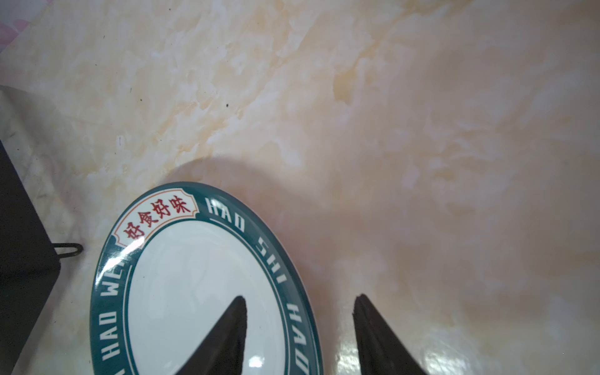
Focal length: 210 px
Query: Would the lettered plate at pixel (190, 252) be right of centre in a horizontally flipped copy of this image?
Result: Yes.
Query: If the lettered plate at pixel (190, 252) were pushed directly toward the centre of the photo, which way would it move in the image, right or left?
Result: Right.
